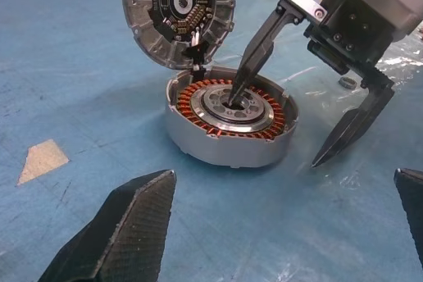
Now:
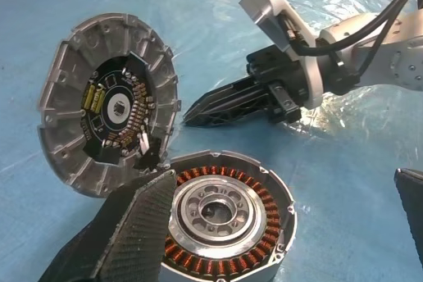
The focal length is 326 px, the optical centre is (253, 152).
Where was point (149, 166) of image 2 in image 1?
[194, 59]
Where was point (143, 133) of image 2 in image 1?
[197, 32]
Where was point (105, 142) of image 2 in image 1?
[166, 20]
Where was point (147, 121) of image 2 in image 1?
[202, 26]
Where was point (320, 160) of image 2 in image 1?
hidden
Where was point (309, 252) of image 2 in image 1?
[308, 170]
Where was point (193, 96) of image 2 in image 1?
hidden
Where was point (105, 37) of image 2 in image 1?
out of view
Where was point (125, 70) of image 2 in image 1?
out of view
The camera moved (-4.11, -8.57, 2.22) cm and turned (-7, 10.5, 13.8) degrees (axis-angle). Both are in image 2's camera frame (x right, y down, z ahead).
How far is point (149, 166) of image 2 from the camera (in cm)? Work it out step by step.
Same point in image 1: (194, 59)
Lens distortion: small
Without the rotation = (194, 59) rotated by (7, -10.5, -13.8) degrees = (98, 34)
Parallax in y = 34 - 166 = -132 px
Pixels from centre = 34 - 152 = -118 px
Depth = (focal length * move down - pixels from centre * move ahead) / parallax = (326 * (-8.57) - (-118) * 2.22) / (-132) = (-2793.82 - (-261.96)) / (-132) = -2531.86 / (-132) = 19.2 cm
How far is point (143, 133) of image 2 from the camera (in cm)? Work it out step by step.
Same point in image 1: (197, 32)
Lens distortion: small
Without the rotation = (197, 32) rotated by (7, -10.5, -13.8) degrees = (92, 3)
Parallax in y = 3 - 133 = -130 px
Pixels from centre = 3 - 152 = -149 px
Depth = (focal length * move down - pixels from centre * move ahead) / parallax = (326 * (-8.57) - (-149) * 2.22) / (-130) = (-2793.82 - (-330.78)) / (-130) = -2463.04 / (-130) = 18.9 cm
